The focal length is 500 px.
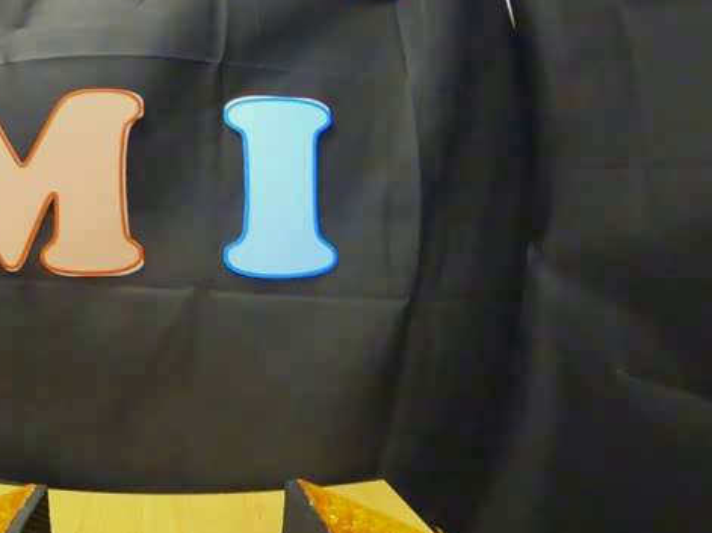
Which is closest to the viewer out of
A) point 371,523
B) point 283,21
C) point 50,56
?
point 371,523

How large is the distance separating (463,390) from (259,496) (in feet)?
1.515

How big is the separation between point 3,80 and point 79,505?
29.17 inches

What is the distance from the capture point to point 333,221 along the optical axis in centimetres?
80.5

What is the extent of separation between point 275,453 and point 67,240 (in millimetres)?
508

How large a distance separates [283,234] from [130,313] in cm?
27.0

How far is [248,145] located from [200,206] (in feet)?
0.446

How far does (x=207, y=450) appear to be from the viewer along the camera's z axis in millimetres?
712

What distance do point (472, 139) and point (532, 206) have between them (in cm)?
20.7

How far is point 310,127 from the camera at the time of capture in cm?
79.6

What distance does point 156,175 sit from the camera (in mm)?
693

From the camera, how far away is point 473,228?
36.53 inches

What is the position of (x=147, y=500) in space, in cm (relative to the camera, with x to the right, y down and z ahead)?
(-25.5, 35.6, 55.5)

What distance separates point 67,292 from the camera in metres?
0.630

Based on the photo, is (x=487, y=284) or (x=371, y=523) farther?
(x=487, y=284)

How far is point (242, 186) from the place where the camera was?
29.44 inches

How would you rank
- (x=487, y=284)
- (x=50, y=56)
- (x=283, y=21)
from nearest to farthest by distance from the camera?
1. (x=50, y=56)
2. (x=283, y=21)
3. (x=487, y=284)

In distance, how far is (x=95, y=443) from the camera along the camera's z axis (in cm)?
63.9

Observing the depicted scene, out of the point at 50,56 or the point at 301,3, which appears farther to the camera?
the point at 301,3

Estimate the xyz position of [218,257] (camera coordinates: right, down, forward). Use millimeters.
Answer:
(-203, -17, 728)

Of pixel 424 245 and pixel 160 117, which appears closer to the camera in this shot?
pixel 160 117

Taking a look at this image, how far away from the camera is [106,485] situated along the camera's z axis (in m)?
0.641

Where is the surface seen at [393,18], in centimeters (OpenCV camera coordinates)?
(12.3, -54.1, 88.4)
